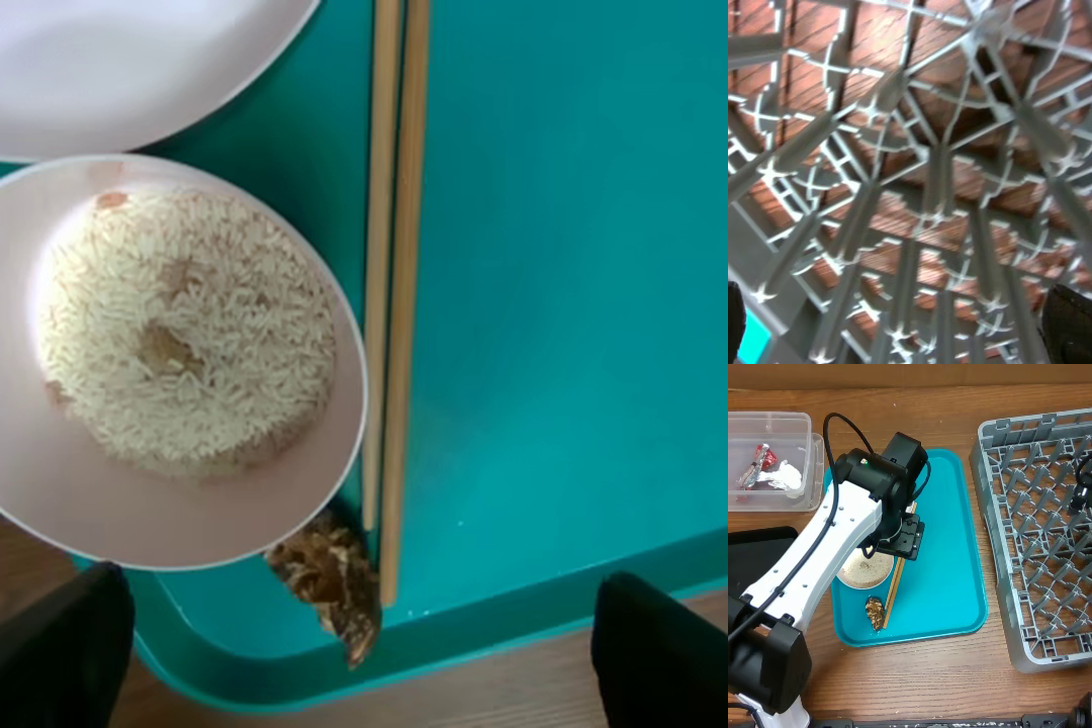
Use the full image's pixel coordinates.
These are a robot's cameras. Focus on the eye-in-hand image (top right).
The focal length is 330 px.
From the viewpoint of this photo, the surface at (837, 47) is 17.6 centimetres away.
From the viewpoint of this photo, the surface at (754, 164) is 19.5 centimetres away.
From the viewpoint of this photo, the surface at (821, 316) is 27.3 centimetres away.
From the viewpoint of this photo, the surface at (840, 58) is 18.4 centimetres away.
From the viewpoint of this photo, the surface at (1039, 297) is 25.6 centimetres away.
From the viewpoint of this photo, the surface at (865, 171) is 21.5 centimetres away.
